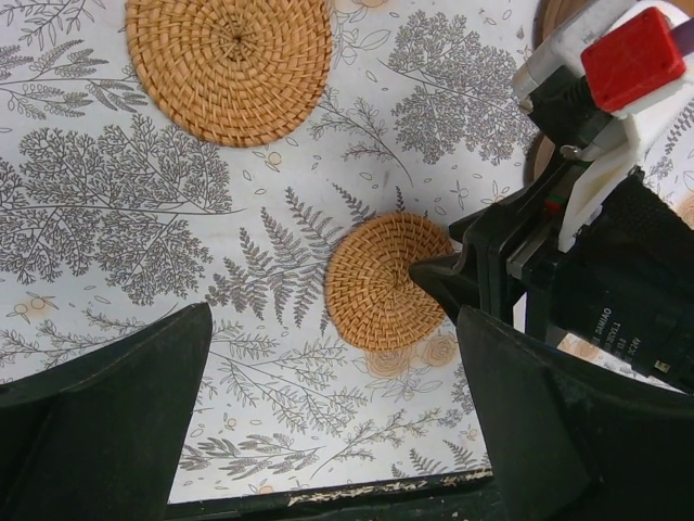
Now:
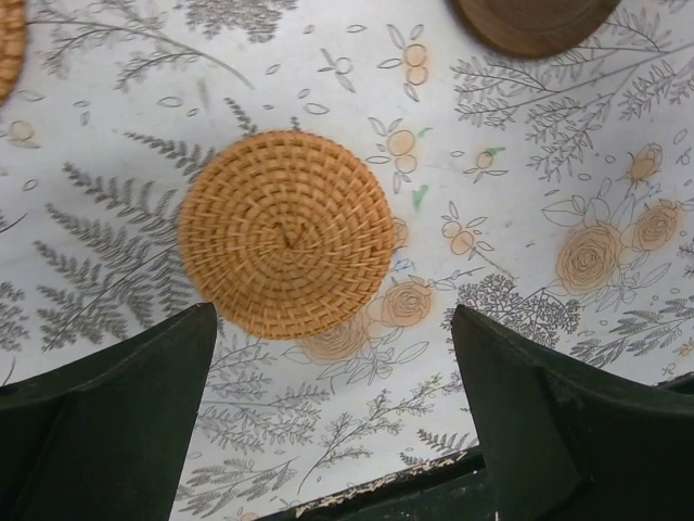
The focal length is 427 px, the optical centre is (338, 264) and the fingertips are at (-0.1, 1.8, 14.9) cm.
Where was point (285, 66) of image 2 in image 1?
[434, 181]
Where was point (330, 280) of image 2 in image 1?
[408, 318]
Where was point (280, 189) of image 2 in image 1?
[405, 250]
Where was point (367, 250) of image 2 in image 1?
[436, 306]
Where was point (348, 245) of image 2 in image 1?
[427, 299]
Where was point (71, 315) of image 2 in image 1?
[233, 285]
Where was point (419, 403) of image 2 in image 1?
[419, 426]
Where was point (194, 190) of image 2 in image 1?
[358, 232]
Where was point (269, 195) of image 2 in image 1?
[398, 252]
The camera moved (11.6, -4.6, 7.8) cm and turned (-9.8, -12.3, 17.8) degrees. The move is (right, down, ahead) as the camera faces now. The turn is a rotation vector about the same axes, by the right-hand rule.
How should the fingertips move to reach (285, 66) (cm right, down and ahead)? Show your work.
Match in image 1: (434, 181)
Lens distortion: small
With the camera's turn undone = (434, 181) rotated by (9.8, 12.3, -17.8) degrees = (497, 49)
Parallax in x = 497 − 285 = 212 px
Pixels from centre = 497 − 338 = 159 px
Depth = (focal length × move right − pixels from centre × move ahead) ÷ parallax = (427 × 11.6 − 159 × 7.8) ÷ 212 = (4953.2 − 1240.2) ÷ 212 = 3713 ÷ 212 = 17.5 cm
Right of the camera = (x − centre x) × depth ÷ focal length = (285 − 338) × 17.5 ÷ 427 = -2.2 cm
Down from the camera = (y − centre y) × depth ÷ focal length = (66 − 264) × 17.5 ÷ 427 = -8.1 cm
Offset = (right, down, depth) − fingertips = (-2.2, -8.1, 17.5) − (-0.1, 1.8, 14.9) = (-2.1, -9.9, 2.6) cm
Between the fingers? no
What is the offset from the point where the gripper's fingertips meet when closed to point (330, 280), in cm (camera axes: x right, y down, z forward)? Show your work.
Match in image 1: (408, 318)
Lens distortion: small
With the camera's turn undone = (408, 318) rotated by (9.8, 12.3, -17.8) degrees = (508, 206)
Parallax in x = 508 − 330 = 178 px
Pixels from centre = 508 − 338 = 170 px
Depth = (focal length × move right − pixels from centre × move ahead) ÷ parallax = (427 × 11.6 − 170 × 7.8) ÷ 178 = (4953.2 − 1326) ÷ 178 = 3627.2 ÷ 178 = 20.4 cm
Right of the camera = (x − centre x) × depth ÷ focal length = (330 − 338) × 20.4 ÷ 427 = -0.4 cm
Down from the camera = (y − centre y) × depth ÷ focal length = (280 − 264) × 20.4 ÷ 427 = 0.8 cm
Offset = (right, down, depth) − fingertips = (-0.4, 0.8, 20.4) − (-0.1, 1.8, 14.9) = (-0.3, -1.0, 5.5) cm
Between the fingers? no
